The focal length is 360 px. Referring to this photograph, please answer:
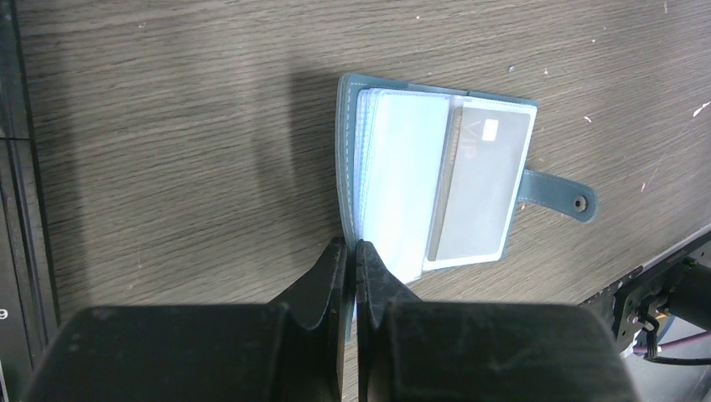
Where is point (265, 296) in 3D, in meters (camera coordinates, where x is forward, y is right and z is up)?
(0.173, -0.043, -0.045)

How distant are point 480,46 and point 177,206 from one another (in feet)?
0.539

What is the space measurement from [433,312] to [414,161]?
0.141 meters

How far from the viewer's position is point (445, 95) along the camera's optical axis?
16.8 centimetres

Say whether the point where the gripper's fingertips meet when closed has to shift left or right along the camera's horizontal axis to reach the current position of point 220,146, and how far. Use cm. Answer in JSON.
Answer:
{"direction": "left", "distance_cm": 5.0}

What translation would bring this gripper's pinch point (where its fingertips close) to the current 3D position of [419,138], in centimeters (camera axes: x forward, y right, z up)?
(1.6, 3.2, 4.7)

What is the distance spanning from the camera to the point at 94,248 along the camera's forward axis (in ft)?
0.434

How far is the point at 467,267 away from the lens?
238 mm

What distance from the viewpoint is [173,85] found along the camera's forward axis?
0.421 feet

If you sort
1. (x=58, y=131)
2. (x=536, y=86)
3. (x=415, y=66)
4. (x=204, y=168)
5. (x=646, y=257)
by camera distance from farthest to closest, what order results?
(x=646, y=257)
(x=536, y=86)
(x=415, y=66)
(x=204, y=168)
(x=58, y=131)

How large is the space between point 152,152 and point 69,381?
0.392ft

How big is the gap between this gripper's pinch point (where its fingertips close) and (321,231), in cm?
3.1

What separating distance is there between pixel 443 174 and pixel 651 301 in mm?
346

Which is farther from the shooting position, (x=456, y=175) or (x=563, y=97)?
(x=563, y=97)

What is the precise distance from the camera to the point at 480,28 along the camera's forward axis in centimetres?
18.3

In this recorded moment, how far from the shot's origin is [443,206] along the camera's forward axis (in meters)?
0.190

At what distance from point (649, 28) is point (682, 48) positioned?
0.055 m

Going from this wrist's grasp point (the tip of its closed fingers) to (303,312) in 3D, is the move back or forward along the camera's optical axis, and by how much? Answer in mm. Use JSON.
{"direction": "back", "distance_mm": 75}

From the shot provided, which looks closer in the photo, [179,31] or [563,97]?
[179,31]

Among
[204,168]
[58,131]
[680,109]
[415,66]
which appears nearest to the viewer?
[58,131]

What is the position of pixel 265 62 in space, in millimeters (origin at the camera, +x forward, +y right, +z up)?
(140, -35, 54)

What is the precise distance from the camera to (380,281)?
0.095 metres

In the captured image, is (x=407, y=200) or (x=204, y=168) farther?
(x=407, y=200)

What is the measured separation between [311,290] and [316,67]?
99 millimetres

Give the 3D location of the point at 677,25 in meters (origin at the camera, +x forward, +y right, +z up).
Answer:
(0.264, 0.236, 0.130)

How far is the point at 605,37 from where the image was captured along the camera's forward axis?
0.231 meters

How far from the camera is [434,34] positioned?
0.563ft
